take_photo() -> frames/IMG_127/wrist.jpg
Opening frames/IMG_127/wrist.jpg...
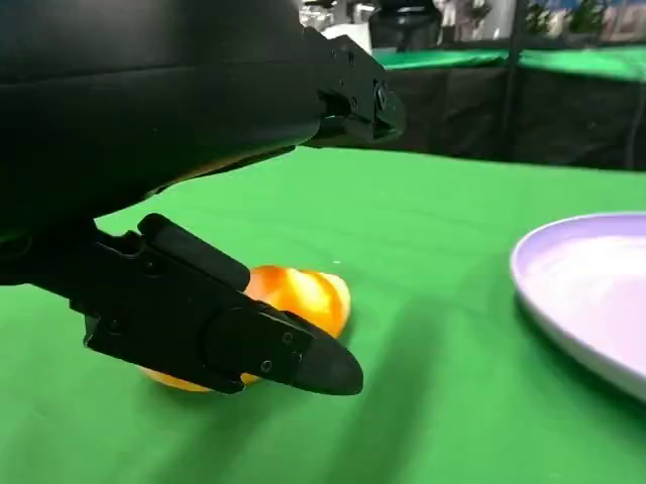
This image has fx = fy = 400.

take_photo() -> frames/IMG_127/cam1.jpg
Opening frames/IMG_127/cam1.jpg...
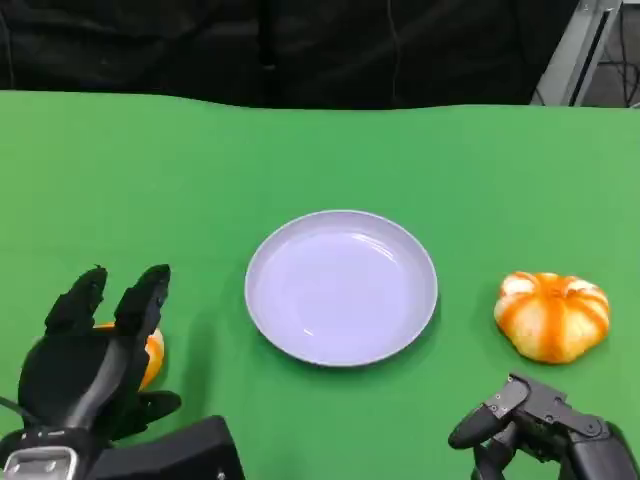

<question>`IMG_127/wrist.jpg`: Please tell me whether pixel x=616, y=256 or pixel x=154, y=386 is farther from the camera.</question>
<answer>pixel x=616, y=256</answer>
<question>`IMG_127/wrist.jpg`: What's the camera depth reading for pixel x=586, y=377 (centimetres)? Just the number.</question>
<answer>17.4</answer>
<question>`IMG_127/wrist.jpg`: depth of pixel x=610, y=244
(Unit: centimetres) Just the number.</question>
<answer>27.4</answer>
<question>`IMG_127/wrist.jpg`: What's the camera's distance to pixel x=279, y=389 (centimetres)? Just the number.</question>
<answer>18.0</answer>
